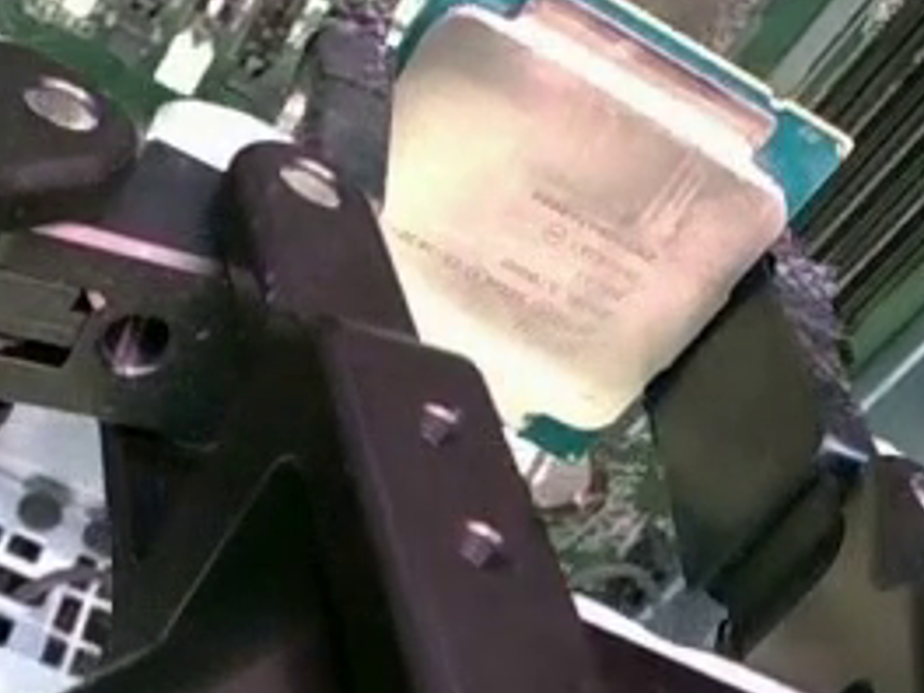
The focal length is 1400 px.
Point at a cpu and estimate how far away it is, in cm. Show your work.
Pixel: (586, 190)
Edge pixels: (394, 92), (720, 310)
Span in pixels = sqrt((720 - 394)**2 + (310 - 92)**2) = 392 px
Actual span ~ 4.3 cm
Depth = focal length * actual span / span in pixels = 1400 * 4.3 / 392 = 15.4 cm
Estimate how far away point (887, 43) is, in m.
0.240
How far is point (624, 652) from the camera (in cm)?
8.7
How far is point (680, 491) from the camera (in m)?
0.146
